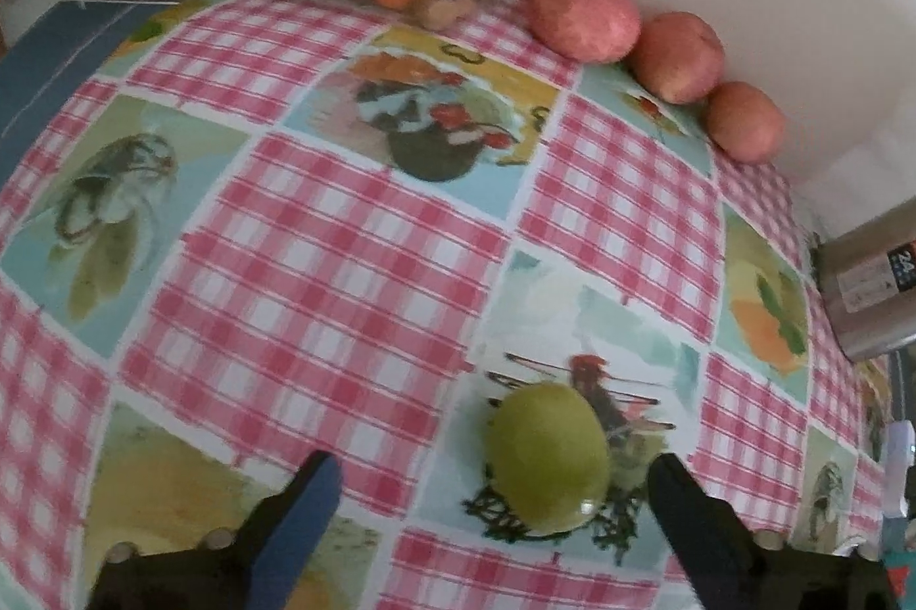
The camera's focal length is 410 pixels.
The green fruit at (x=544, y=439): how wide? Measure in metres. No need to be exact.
0.04
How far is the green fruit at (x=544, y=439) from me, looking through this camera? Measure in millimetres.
116
